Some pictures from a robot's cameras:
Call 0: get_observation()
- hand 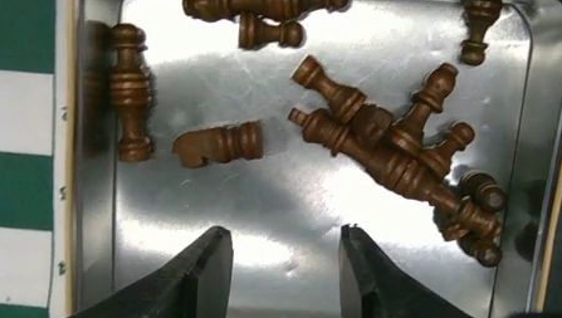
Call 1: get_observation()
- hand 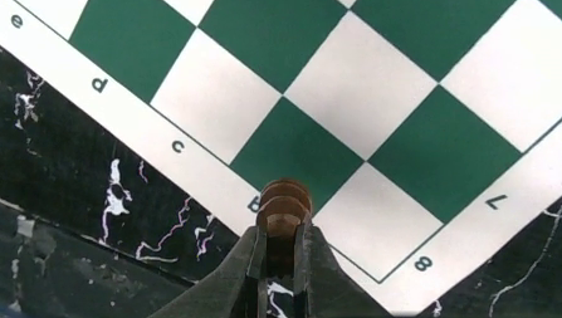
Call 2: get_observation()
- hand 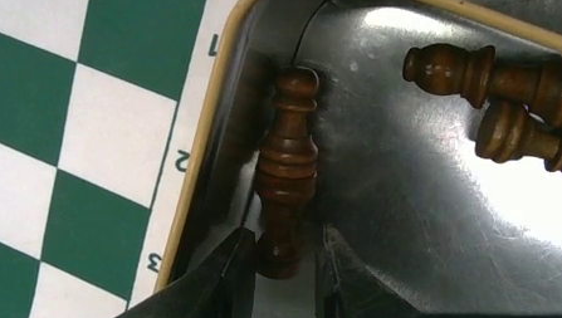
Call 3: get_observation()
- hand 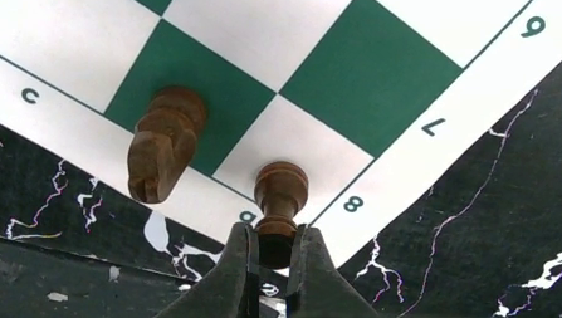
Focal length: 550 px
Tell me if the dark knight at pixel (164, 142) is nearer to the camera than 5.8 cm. no
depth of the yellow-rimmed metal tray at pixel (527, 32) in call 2 8.2 cm.
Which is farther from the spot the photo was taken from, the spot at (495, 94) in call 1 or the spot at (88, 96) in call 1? The spot at (88, 96) in call 1 is the farther one.
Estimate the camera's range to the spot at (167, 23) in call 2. It's roughly 16.2 cm from the lens.
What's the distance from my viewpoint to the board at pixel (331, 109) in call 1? That's 18.7 cm.
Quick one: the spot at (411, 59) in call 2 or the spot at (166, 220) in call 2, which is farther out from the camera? The spot at (166, 220) in call 2 is more distant.
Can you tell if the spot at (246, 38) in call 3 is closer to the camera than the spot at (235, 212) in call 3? yes
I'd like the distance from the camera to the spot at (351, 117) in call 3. 15.9 cm.
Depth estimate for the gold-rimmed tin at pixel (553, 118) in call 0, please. 20.9 cm, roughly.
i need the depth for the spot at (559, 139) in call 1 Roughly 16.9 cm.
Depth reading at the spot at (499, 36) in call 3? Roughly 14.2 cm from the viewpoint.
